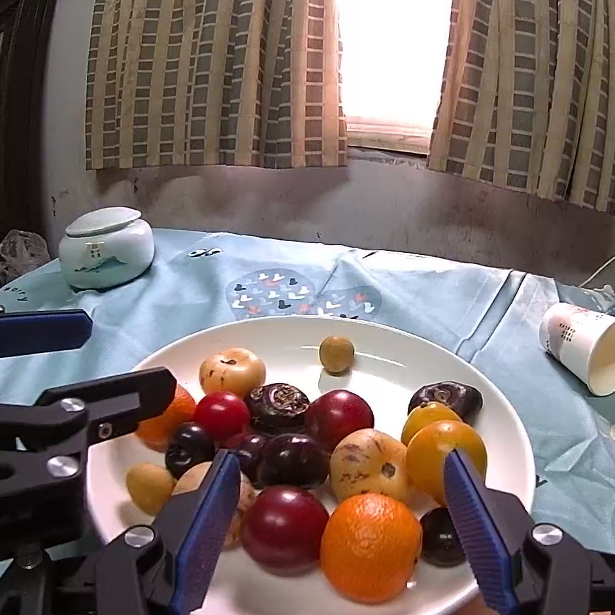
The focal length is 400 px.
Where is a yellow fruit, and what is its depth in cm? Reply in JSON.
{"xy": [427, 451], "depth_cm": 17.6}
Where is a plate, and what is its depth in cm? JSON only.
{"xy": [249, 604], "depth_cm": 14.6}
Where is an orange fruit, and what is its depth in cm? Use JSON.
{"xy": [373, 536], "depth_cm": 14.4}
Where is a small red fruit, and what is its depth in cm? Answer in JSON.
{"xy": [224, 415], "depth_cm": 21.7}
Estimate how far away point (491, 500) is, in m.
0.091
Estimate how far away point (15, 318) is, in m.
0.123
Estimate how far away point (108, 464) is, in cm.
18.5
